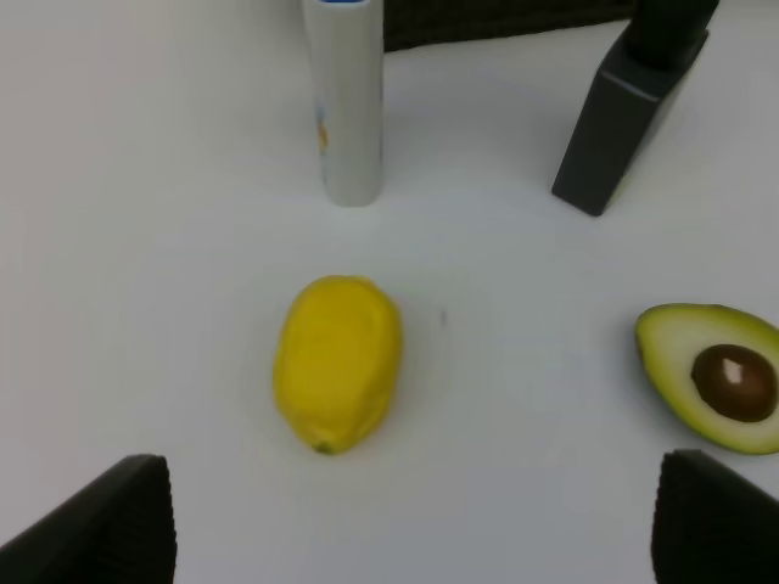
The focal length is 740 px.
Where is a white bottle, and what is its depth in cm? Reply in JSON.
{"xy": [343, 99], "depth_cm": 33.8}
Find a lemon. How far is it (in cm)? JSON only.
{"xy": [337, 360], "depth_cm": 32.1}
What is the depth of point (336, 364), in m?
0.321
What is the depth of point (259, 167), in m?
0.447
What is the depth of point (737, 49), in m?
0.507
